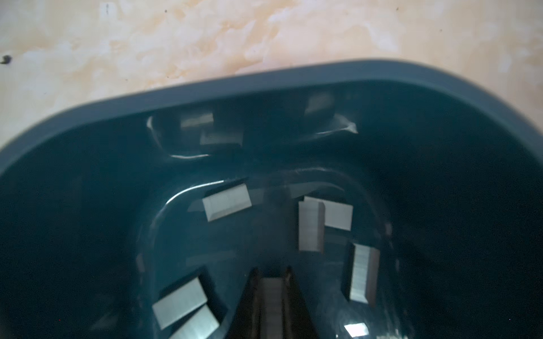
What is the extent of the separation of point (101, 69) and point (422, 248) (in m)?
0.209

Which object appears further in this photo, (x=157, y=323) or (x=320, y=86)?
(x=157, y=323)

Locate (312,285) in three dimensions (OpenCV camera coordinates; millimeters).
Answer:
(22, 58, 101)

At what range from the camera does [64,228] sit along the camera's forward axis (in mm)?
69

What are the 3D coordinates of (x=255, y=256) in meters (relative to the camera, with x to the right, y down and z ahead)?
(-0.008, 0.044, 0.104)

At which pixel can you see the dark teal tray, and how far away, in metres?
(264, 79), 0.050 metres

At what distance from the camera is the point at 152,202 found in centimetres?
10.3

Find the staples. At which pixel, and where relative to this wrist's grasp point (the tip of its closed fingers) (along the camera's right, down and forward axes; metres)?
(227, 203), offset (-0.023, -0.033, 0.012)

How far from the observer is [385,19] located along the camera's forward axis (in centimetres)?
12.3

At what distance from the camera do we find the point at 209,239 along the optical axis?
0.346 ft

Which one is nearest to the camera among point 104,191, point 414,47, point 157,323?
point 104,191

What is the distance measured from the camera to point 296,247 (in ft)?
0.340

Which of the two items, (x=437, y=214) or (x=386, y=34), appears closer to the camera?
(x=437, y=214)

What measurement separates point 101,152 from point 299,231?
3.49 inches

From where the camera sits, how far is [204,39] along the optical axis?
0.126 meters

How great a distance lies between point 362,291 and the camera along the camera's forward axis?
0.323ft

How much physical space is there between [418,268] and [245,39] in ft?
0.510

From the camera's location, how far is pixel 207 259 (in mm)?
104

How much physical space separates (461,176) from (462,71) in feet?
0.320
